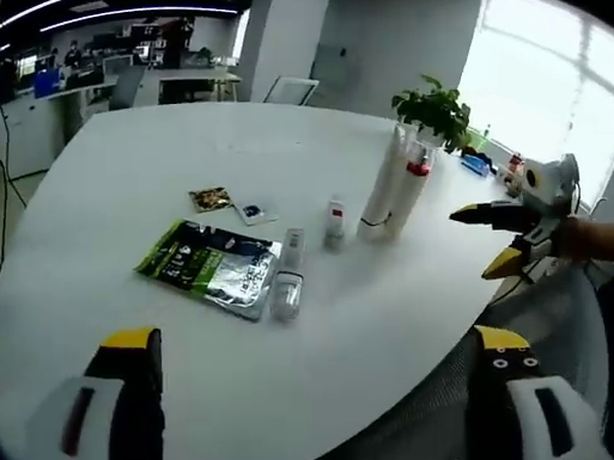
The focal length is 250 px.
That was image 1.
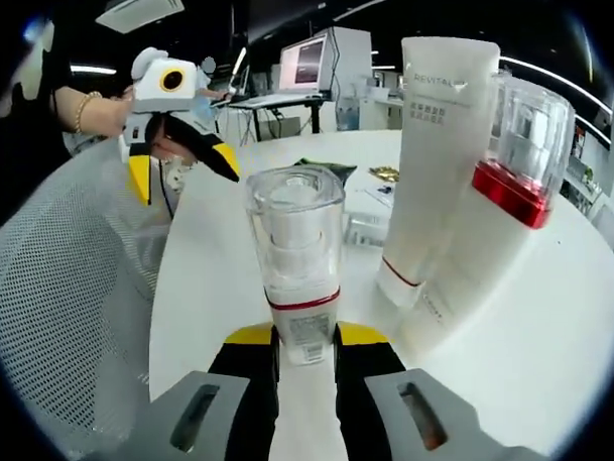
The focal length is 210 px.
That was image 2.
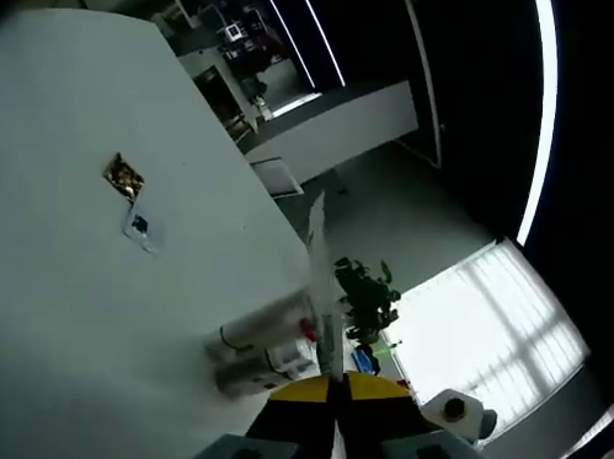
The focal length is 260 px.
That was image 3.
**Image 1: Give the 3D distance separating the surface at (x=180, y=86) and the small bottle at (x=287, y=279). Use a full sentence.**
The distance of the surface at (x=180, y=86) from the small bottle at (x=287, y=279) is about 333.4 centimetres.

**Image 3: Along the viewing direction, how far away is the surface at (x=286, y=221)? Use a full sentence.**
From the lens, the surface at (x=286, y=221) is about 137.2 centimetres away.

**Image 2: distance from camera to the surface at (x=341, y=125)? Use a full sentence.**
Measured from the camera, the surface at (x=341, y=125) is 372.4 centimetres away.

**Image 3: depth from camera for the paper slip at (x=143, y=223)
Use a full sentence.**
The distance between the lens and the paper slip at (x=143, y=223) is 29.9 centimetres.

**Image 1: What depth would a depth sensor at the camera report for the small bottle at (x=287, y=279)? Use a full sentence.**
In camera coordinates, the small bottle at (x=287, y=279) has a depth of 26.6 centimetres.

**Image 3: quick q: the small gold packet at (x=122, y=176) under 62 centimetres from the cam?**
yes

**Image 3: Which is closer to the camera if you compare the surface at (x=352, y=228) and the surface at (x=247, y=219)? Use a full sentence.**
From the camera's viewpoint, the closer of the surface at (x=352, y=228) and the surface at (x=247, y=219) is the surface at (x=247, y=219).

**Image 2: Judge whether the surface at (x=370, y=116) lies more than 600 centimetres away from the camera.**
no

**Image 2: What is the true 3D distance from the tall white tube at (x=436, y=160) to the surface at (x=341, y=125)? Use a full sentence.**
In the real scene, the tall white tube at (x=436, y=160) and the surface at (x=341, y=125) are separated by 418.6 centimetres, point to point.

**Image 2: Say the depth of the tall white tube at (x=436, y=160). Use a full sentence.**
The tall white tube at (x=436, y=160) has a depth from the camera of 9.0 centimetres.

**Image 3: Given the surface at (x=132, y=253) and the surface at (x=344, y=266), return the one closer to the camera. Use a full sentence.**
Of the surface at (x=132, y=253) and the surface at (x=344, y=266), the shallower in depth is the surface at (x=132, y=253).

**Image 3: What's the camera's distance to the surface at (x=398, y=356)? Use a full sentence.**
Relative to the camera, the surface at (x=398, y=356) sits at a depth of 217.0 centimetres.

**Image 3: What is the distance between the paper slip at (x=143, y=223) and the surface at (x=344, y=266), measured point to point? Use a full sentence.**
From the paper slip at (x=143, y=223) to the surface at (x=344, y=266) it is 93.2 centimetres.

